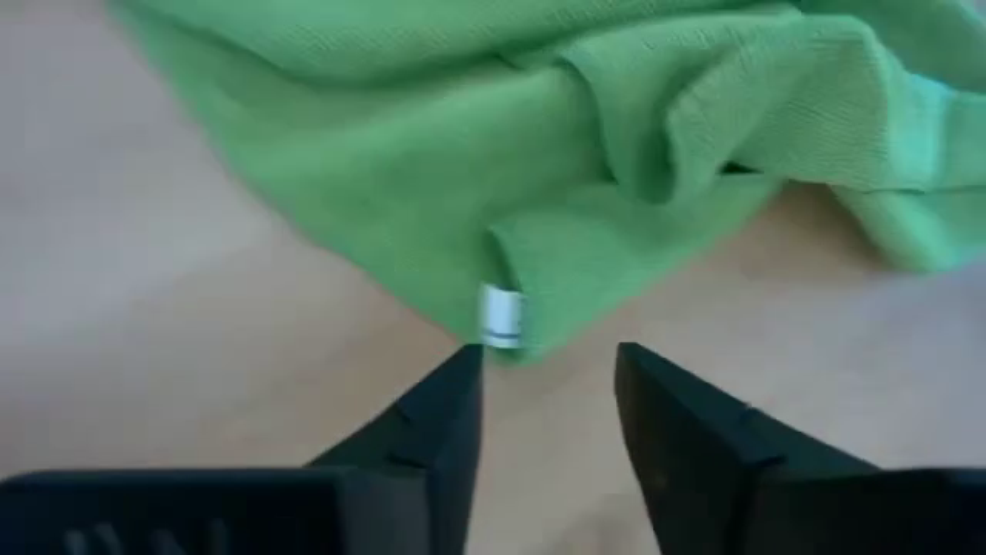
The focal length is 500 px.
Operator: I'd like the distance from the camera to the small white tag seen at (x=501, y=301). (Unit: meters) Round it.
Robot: 0.16m
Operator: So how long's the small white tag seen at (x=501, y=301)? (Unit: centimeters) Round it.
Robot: 2cm
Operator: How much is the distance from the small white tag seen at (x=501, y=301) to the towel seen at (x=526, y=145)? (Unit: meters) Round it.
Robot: 0.05m
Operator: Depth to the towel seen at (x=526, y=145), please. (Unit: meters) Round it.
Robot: 0.16m
